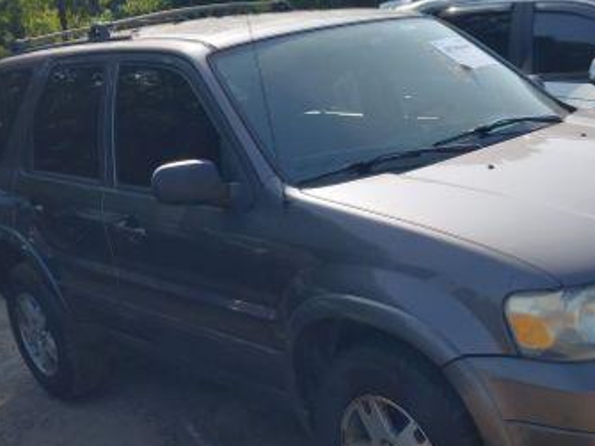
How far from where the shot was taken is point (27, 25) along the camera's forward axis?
28872mm

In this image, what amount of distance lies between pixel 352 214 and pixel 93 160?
1.78m

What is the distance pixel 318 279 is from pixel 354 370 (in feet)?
1.07

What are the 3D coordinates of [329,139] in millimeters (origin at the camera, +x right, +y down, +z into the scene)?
(122, -315, 3796)

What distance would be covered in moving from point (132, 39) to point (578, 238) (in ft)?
8.31

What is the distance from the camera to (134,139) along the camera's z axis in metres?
4.38

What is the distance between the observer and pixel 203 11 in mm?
5826

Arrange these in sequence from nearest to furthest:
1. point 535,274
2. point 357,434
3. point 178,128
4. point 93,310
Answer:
point 535,274
point 357,434
point 178,128
point 93,310

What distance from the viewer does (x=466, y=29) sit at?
660 cm

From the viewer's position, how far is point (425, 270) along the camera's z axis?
2980 mm

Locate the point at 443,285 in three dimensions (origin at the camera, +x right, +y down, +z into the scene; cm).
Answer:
(43, 18, 293)

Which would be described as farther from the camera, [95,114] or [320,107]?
[95,114]

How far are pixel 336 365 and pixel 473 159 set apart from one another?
0.93m

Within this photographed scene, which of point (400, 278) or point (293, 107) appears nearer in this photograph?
point (400, 278)

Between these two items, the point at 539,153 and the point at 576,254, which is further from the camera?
the point at 539,153

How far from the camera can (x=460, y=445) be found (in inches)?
116

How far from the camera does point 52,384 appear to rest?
5.60 metres

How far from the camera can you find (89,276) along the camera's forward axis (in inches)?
189

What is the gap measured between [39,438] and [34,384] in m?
0.88

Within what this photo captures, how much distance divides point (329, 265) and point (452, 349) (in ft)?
1.97

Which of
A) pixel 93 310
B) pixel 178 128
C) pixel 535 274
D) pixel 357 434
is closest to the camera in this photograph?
pixel 535 274

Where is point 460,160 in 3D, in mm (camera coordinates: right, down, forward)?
(599, -228, 3644)

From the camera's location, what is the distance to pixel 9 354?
22.1 feet
